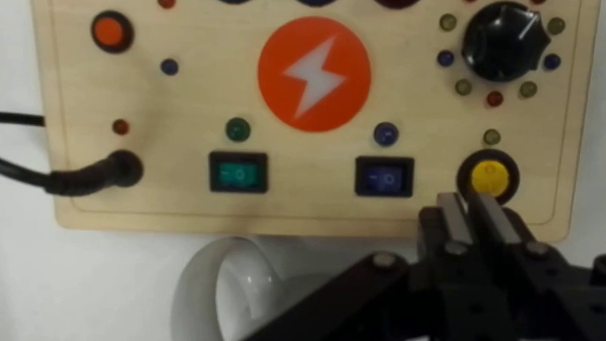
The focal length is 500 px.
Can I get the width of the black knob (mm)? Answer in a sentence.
It's about 26 millimeters across.
